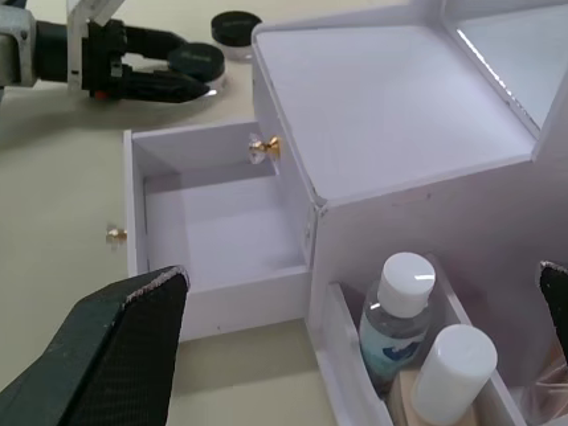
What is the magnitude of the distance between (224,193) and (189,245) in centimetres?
5.1

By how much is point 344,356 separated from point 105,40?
0.324 m

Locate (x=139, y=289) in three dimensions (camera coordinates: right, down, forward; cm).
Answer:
(-2.3, 1.2, 8.3)

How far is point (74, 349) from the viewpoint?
6.6 centimetres

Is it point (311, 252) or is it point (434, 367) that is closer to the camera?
point (434, 367)

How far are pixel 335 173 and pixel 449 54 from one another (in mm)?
138

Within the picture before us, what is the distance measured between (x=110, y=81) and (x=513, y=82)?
316 millimetres

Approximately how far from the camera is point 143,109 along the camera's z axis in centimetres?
47.6

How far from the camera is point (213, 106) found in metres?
0.484

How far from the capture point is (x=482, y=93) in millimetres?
297

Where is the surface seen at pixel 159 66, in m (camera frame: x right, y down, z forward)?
(-0.120, -0.142, 0.520)

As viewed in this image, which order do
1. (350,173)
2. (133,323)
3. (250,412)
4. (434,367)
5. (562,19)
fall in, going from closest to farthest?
1. (133,323)
2. (434,367)
3. (350,173)
4. (250,412)
5. (562,19)

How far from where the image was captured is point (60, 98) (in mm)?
484

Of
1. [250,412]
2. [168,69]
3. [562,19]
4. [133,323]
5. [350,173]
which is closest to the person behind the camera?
[133,323]

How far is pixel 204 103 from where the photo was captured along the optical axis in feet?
1.594

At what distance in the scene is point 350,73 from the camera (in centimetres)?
30.9

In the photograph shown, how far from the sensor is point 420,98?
293 mm

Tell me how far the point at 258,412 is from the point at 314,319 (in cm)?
6.1

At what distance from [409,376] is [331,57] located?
0.194m

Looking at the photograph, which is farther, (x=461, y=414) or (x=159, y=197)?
(x=159, y=197)

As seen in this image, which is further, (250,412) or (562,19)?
(562,19)

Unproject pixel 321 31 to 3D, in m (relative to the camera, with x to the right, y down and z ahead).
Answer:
(0.025, -0.118, 0.342)

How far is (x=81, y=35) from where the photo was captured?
424mm
